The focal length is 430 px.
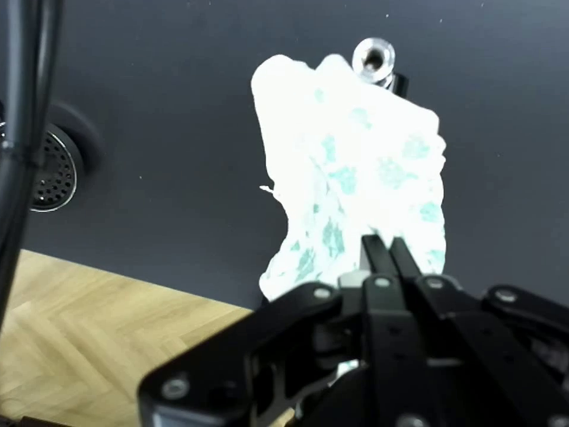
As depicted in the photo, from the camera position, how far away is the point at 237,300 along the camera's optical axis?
509 millimetres

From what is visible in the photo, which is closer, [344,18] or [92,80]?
[344,18]

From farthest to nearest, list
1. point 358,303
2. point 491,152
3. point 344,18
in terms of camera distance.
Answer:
point 491,152
point 344,18
point 358,303

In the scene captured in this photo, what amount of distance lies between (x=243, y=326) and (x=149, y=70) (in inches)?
14.21

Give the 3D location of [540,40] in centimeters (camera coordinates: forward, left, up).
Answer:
(36.5, -22.0, 14.9)

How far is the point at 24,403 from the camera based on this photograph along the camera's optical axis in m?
1.72

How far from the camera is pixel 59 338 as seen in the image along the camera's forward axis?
1558 mm

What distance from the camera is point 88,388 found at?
1.65 m

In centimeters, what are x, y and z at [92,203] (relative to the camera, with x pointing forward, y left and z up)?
(47.4, 20.3, 1.0)

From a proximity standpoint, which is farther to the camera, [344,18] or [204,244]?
[204,244]

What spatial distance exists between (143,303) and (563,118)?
53.27 inches

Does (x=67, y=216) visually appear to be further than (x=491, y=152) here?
Yes

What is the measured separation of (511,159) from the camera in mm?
410

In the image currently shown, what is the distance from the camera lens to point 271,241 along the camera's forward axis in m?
0.47

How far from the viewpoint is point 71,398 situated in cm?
168.3

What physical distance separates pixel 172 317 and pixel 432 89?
4.225 ft

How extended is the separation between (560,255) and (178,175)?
1.340 feet

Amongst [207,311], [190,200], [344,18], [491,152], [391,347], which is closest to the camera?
[391,347]

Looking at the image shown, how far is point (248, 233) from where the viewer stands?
47.0cm

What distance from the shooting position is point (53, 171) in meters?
0.43

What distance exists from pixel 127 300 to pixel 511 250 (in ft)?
4.24

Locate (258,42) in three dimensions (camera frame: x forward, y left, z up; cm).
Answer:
(38.8, 2.3, 15.2)

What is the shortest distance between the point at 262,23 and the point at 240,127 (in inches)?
3.75
